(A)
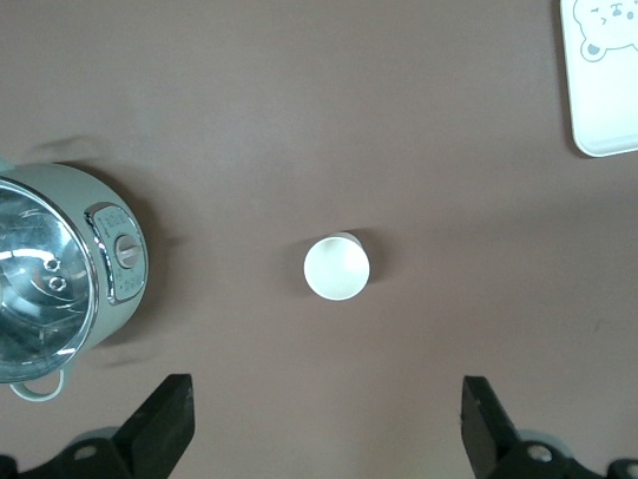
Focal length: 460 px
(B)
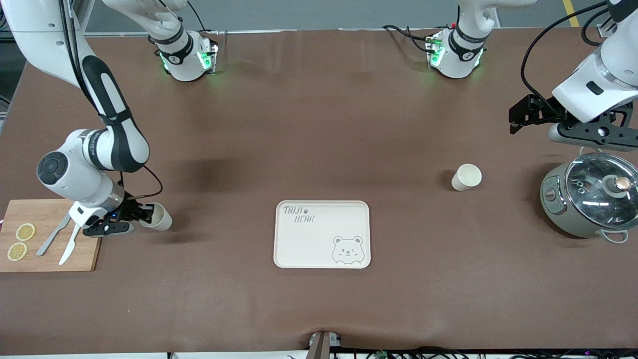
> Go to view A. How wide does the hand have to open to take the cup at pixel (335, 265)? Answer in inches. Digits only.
3.1
